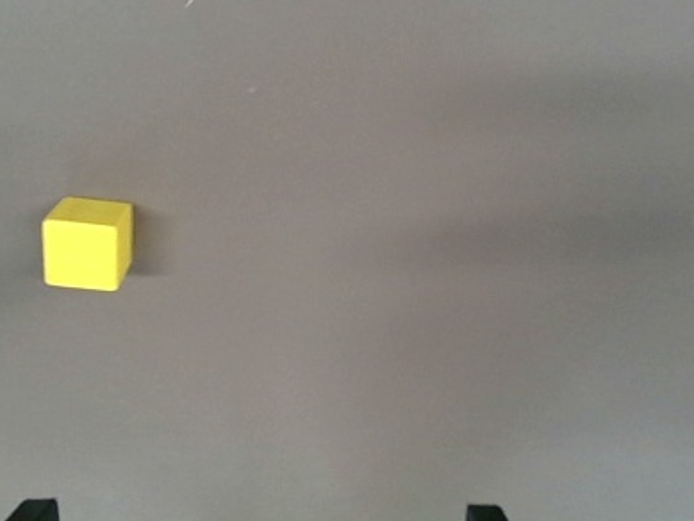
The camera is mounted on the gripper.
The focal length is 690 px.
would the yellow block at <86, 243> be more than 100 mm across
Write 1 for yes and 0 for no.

0

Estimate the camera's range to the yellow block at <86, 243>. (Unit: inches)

Roughly 18 in

